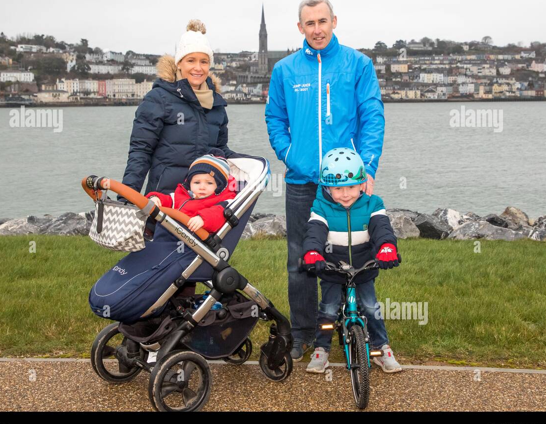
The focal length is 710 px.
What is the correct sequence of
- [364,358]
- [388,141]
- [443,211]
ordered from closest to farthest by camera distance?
[364,358] → [443,211] → [388,141]

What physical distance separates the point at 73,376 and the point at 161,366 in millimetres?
947

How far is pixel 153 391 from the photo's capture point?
12.3 ft

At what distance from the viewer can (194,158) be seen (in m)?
4.44

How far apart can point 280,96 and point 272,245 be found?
479 centimetres

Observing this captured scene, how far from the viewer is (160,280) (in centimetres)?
388

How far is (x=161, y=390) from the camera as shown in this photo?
3.82 metres

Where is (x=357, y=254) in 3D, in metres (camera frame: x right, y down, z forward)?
(0.53, 0.26, 4.40)

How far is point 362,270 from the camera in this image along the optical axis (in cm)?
418

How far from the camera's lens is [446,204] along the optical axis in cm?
2282

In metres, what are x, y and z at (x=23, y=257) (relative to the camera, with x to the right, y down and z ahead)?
(-2.87, 0.52, 8.08)

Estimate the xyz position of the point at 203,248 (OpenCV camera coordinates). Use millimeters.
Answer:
(-389, 203, 3966)

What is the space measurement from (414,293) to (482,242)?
385cm

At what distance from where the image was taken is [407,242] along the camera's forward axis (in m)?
9.84

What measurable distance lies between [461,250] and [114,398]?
19.2 feet

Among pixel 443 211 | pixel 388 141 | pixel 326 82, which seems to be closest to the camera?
pixel 326 82

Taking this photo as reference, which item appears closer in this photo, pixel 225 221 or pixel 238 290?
pixel 225 221

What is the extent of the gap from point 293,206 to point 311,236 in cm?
72

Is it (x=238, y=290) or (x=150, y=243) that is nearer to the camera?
(x=150, y=243)

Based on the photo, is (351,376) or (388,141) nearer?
(351,376)

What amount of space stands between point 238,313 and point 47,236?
7.19m

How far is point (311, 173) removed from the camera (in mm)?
4756

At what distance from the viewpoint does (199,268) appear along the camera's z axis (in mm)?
4033
